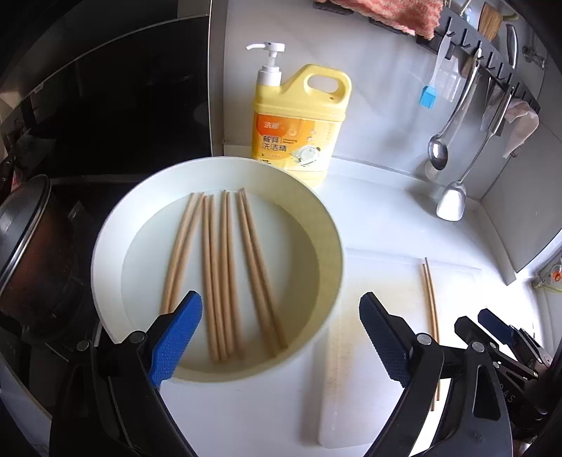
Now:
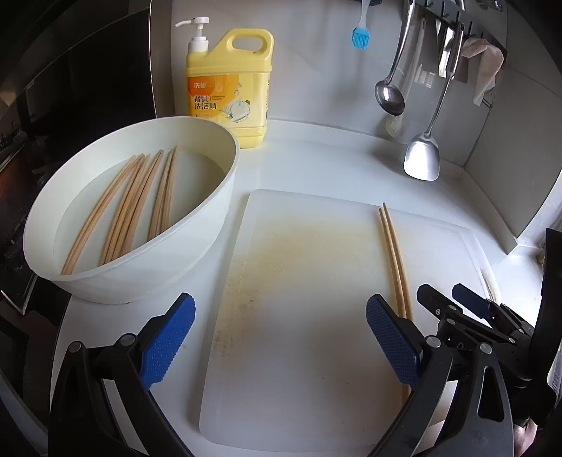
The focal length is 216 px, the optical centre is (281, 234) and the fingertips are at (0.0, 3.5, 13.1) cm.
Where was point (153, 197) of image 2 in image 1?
[241, 249]
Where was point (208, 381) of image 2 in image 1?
[324, 411]
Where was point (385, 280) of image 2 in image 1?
[427, 329]
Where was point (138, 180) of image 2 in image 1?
[214, 227]
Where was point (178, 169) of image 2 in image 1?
[255, 219]
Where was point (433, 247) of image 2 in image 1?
[456, 291]
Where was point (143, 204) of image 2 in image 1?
[234, 256]
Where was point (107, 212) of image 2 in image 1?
[192, 258]
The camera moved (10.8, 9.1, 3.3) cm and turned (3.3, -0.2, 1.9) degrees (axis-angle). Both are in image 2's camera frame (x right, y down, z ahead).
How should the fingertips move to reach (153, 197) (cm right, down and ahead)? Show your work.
In image 1: (241, 249)
Lens distortion: too large to triangulate
Depth ≈ 22.4 cm
Right of the camera ≈ -15.4 cm
Down from the camera ≈ -4.5 cm
From the fingertips = (right, down, depth) - fingertips = (-15.4, -4.5, 22.4) - (0.0, 3.5, 13.1) = (-15.4, -8.0, 9.3) cm
Between the fingers? no
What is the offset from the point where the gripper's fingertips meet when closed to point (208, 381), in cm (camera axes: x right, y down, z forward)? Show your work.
In image 1: (324, 411)
Lens distortion: too large to triangulate
Depth ≈ 12.6 cm
Right of the camera ≈ -5.4 cm
Down from the camera ≈ 10.8 cm
From the fingertips = (right, down, depth) - fingertips = (-5.4, 10.8, 12.6) - (0.0, 3.5, 13.1) = (-5.4, 7.3, -0.5) cm
Between the fingers? no
